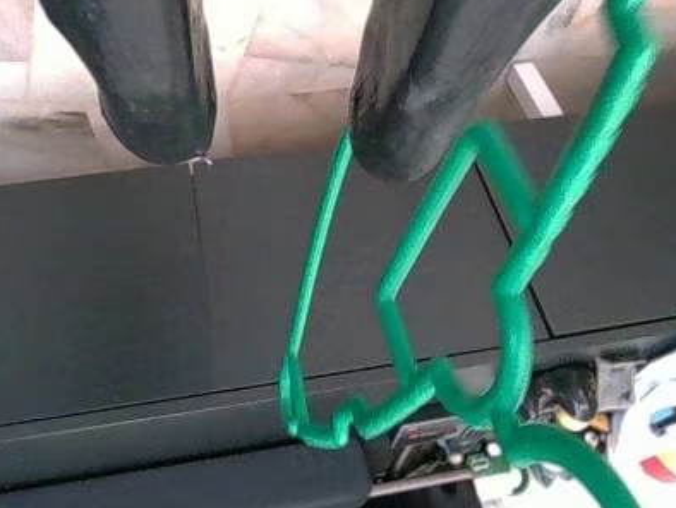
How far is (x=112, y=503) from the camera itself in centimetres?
85.7

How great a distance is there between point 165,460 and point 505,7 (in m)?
0.900

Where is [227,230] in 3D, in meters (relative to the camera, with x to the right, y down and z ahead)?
(-0.149, -0.032, 0.903)

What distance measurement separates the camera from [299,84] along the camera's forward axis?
113.6cm

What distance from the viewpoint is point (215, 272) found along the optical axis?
0.872 metres

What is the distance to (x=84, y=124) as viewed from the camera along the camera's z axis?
109.6cm

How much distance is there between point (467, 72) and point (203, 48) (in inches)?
1.19

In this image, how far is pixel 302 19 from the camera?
1.019 m

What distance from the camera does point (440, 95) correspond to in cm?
7.7

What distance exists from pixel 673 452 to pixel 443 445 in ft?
1.269

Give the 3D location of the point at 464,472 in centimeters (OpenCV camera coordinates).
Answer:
(17.0, 29.7, 96.9)

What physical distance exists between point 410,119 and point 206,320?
0.782 metres

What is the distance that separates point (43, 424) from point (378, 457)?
0.429 metres

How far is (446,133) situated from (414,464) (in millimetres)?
926

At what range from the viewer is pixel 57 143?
3.664ft

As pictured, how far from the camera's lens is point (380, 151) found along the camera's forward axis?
0.094 meters

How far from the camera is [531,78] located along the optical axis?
1.261 meters

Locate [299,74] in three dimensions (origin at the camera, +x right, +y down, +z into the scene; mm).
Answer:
(-64, -300, 1112)
